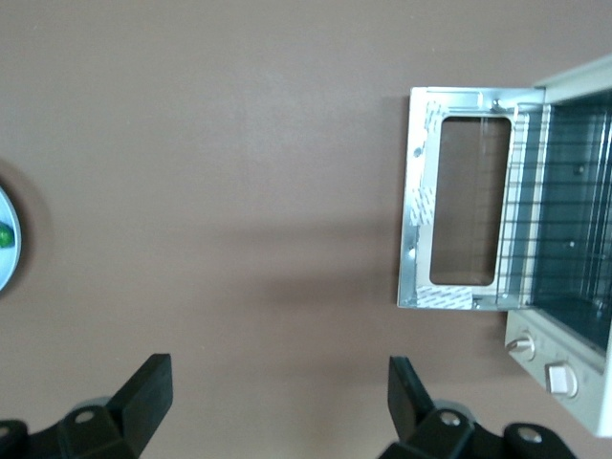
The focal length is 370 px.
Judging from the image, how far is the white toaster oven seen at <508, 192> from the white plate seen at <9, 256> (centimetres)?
68.5
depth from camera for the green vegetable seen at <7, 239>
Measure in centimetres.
50.2
